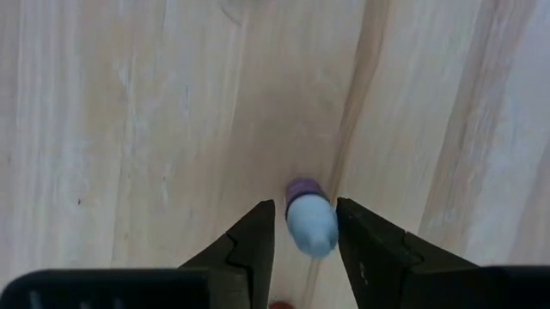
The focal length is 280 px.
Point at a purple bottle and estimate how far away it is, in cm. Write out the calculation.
Position in the image: (307, 218)
Edges: (288, 228), (332, 206)
Size in pixels = √((332 − 288)² + (228 − 206)²) = 49 px
Real size ≈ 1.7 cm
Depth = focal length × real size ÷ size in pixels = 280 × 1.7 ÷ 49 = 9.7 cm
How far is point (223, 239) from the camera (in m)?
0.072
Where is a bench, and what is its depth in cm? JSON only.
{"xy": [129, 129], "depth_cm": 12.2}
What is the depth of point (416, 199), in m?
0.130
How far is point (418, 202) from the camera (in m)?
0.130
